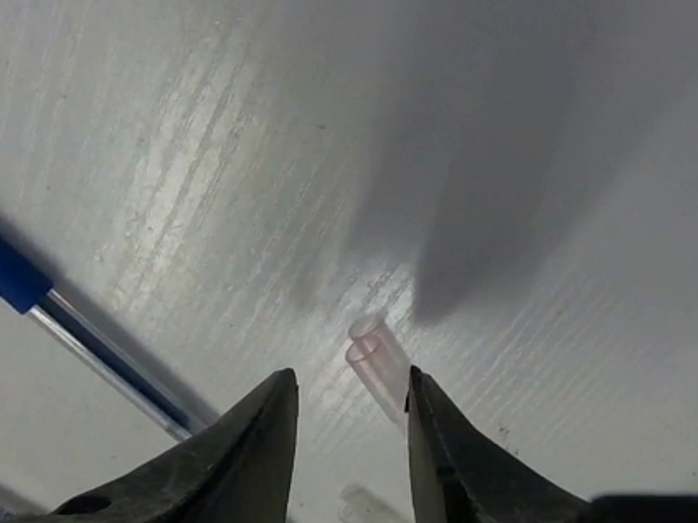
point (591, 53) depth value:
128 mm.
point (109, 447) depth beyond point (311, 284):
33 mm.
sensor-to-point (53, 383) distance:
181 mm.
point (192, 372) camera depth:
174 mm.
